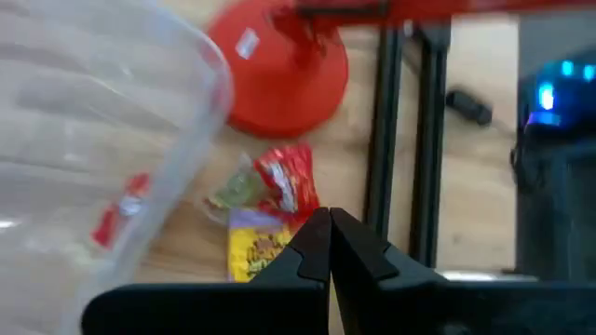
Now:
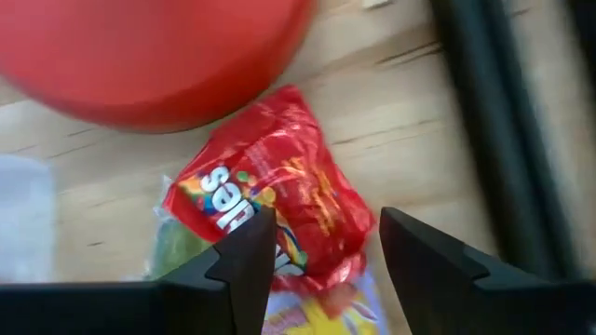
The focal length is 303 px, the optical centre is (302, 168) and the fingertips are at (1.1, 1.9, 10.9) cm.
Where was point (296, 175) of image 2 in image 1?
[302, 176]
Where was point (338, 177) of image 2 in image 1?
[313, 182]
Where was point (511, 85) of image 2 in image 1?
[386, 177]
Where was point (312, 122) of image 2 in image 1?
[310, 159]
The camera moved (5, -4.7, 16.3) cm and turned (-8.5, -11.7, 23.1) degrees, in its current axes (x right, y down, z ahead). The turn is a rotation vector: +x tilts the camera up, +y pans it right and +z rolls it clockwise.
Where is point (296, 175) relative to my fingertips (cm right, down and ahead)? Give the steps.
Same point in image 1: (302, 176)
Lens distortion: small
With the camera's turn undone = (302, 176) rotated by (8.5, 11.7, -23.1) degrees = (357, 118)
Parallax in x = 357 - 296 = 61 px
Pixels from centre = 357 - 302 = 55 px
Depth = (focal length × move right - pixels from centre × move ahead) / parallax = (303 × 5 - 55 × 16.3) / 61 = (1515 - 896.5) / 61 = 618.5 / 61 = 10.1 cm
Right of the camera = (x - centre x) × depth / focal length = (296 - 302) × 10.1 / 303 = -0.2 cm
Down from the camera = (y - centre y) × depth / focal length = (175 - 168) × 10.1 / 303 = 0.2 cm
Offset = (right, down, depth) - fingertips = (-0.2, 0.2, 10.1) - (1.1, 1.9, 10.9) = (-1.3, -1.7, -0.8) cm
Would closing now pinch that exact spot? maybe
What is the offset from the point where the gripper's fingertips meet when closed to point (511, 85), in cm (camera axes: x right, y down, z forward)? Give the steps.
Same point in image 1: (386, 177)
Lens distortion: small
With the camera's turn undone = (386, 177) rotated by (8.5, 11.7, -23.1) degrees = (445, 81)
Parallax in x = 445 - 511 = -66 px
Pixels from centre = 445 - 302 = 143 px
Depth = (focal length × move right - pixels from centre × move ahead) / parallax = (303 × 5 - 143 × 16.3) / (-66) = (1515 - 2330.9) / (-66) = -815.9 / (-66) = 12.4 cm
Right of the camera = (x - centre x) × depth / focal length = (511 - 302) × 12.4 / 303 = 8.6 cm
Down from the camera = (y - centre y) × depth / focal length = (85 - 168) × 12.4 / 303 = -3.4 cm
Offset = (right, down, depth) - fingertips = (8.6, -3.4, 12.4) - (1.1, 1.9, 10.9) = (7.5, -5.3, 1.5) cm
Would closing now pinch that exact spot? no
